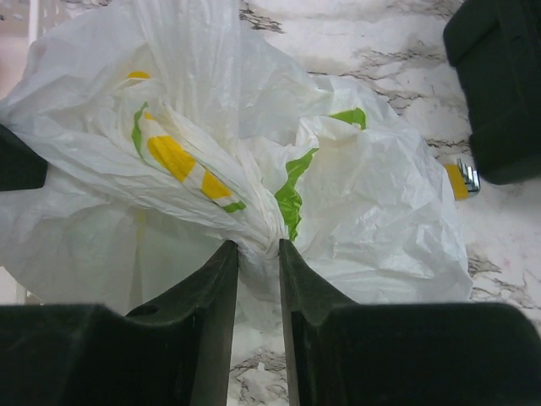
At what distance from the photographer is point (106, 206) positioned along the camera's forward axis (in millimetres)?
129

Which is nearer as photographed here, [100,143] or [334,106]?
[100,143]

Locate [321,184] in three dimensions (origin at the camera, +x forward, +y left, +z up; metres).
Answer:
(0.182, -0.027, 0.011)

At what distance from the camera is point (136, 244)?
145mm

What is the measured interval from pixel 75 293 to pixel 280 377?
0.19 meters

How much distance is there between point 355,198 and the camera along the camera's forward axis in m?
0.18

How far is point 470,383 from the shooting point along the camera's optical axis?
2.9 cm

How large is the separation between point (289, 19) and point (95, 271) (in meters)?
0.29

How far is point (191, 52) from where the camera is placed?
4.48 inches

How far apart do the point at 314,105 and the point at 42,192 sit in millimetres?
137

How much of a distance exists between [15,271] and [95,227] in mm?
35

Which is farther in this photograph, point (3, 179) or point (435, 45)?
point (435, 45)

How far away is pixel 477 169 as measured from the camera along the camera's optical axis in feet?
1.03

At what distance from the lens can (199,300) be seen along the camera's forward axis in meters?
0.08

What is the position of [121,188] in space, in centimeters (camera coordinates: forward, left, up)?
(11.3, 5.2, 0.6)

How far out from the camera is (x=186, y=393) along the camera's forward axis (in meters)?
0.06

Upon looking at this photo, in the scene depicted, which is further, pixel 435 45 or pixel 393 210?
pixel 435 45

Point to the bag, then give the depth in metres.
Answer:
[355, 203], 0.181 metres
